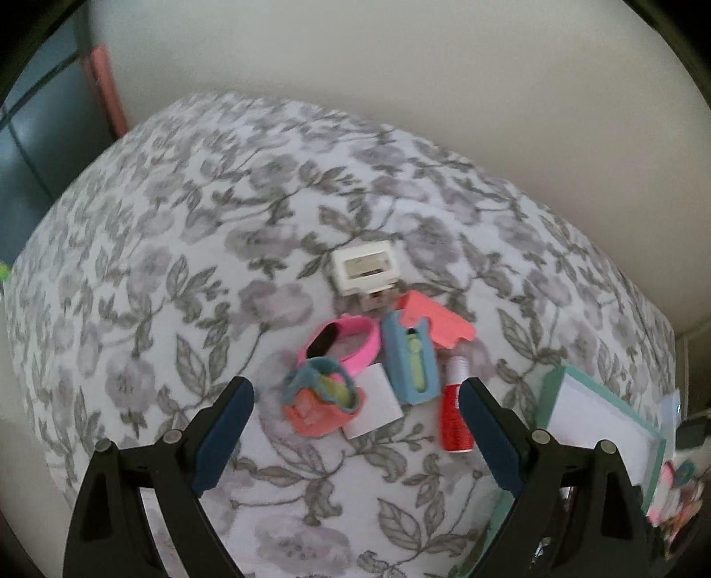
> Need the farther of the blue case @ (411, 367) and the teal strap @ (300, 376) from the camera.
The blue case is the more distant one.
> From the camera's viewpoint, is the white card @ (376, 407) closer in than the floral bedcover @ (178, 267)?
Yes
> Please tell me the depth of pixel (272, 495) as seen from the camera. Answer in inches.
Close to 6.4 inches.
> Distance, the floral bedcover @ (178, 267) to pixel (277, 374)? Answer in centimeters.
Estimated: 15.5 centimeters.
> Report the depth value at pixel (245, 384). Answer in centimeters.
I'd say 10.1 centimeters.
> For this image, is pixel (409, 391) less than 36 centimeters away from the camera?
Yes
